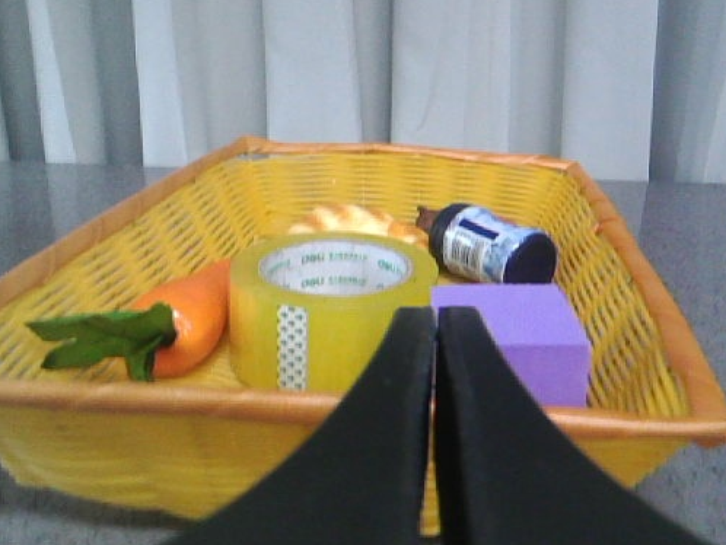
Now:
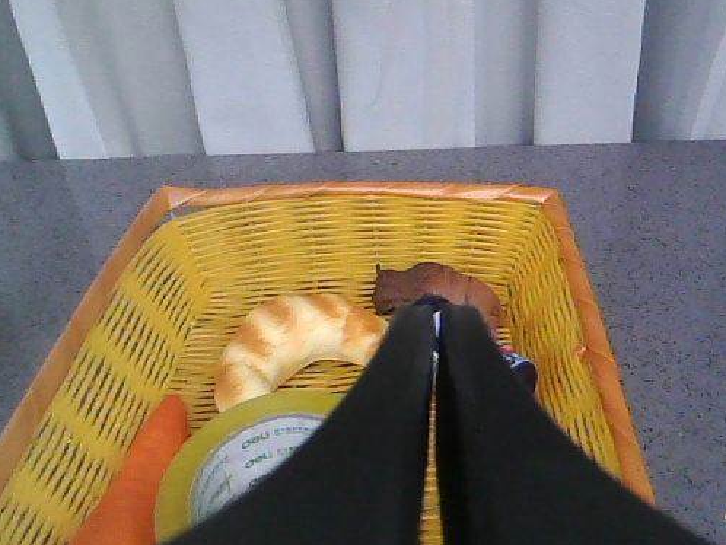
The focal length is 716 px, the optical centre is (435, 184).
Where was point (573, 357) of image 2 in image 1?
[589, 235]
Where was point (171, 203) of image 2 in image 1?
[249, 147]
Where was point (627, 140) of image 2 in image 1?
[645, 179]
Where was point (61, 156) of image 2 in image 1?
[146, 164]
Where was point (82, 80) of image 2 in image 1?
[179, 91]
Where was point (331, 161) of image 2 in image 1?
hidden
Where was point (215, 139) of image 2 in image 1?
hidden
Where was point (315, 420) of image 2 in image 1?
[364, 245]
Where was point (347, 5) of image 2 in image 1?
[406, 37]
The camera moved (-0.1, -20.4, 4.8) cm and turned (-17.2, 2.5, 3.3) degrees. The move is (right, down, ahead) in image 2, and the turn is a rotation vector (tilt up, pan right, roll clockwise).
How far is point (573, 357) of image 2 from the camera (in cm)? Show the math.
In image 1: (589, 235)
Lens distortion: small
Without the rotation = (589, 235) rotated by (17.2, -2.5, -3.3) degrees = (556, 9)
Parallax in y = 9 − 357 = -348 px
Pixels from centre = 9 − 184 = -175 px
Depth = (focal length × move down − pixels from centre × move ahead) / parallax = (716 × (-20.4) − (-175) × 4.8) / (-348) = (-14606.4 − (-840)) / (-348) = -13766.4 / (-348) = 39.6 cm
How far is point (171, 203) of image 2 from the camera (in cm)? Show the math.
In image 1: (249, 147)
Lens distortion: small
Without the rotation = (249, 147) rotated by (17.2, -2.5, -3.3) degrees = (194, -68)
Parallax in y = -68 − 203 = -271 px
Pixels from centre = -68 − 184 = -252 px
Depth = (focal length × move down − pixels from centre × move ahead) / parallax = (716 × (-20.4) − (-252) × 4.8) / (-271) = (-14606.4 − (-1209.6)) / (-271) = -13396.8 / (-271) = 49.4 cm
